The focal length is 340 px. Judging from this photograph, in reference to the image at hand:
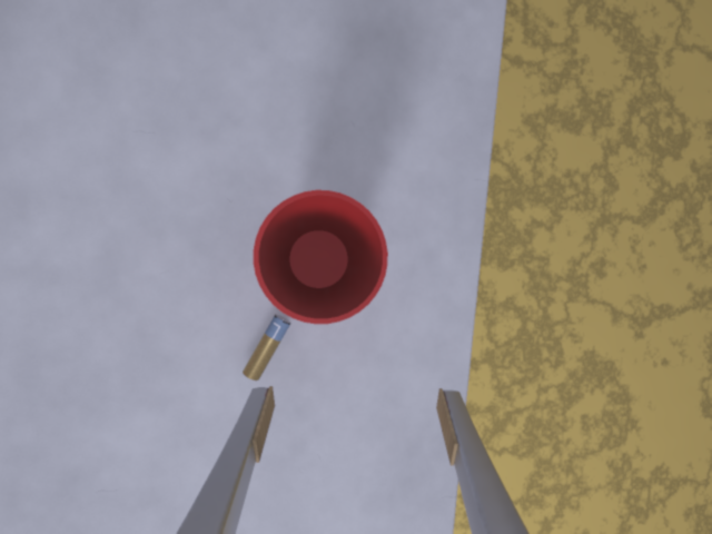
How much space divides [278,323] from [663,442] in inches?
61.28

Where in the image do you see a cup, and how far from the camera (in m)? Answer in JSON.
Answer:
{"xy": [320, 257], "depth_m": 0.272}

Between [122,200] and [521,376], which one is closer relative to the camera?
[122,200]

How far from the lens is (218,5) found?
26.5 centimetres

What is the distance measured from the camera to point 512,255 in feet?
3.64

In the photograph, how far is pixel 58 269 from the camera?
0.25 m

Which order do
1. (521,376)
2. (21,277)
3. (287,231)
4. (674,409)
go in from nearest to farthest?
(287,231), (21,277), (521,376), (674,409)

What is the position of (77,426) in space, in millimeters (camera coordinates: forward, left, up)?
(255, 206, -118)

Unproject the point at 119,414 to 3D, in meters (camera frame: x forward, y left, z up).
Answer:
(0.258, 0.178, -0.111)

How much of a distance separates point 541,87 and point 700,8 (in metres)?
0.67

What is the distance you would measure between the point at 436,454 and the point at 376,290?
0.604ft

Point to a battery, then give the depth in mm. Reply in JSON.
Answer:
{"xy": [266, 347], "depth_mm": 258}

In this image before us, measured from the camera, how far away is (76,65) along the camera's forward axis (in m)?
0.25

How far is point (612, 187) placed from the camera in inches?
45.34

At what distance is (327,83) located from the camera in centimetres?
27.6

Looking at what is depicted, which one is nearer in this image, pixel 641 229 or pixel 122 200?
pixel 122 200

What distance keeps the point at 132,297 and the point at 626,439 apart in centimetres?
152.4

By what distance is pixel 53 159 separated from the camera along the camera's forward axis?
251 millimetres

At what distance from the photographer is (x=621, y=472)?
3.823ft
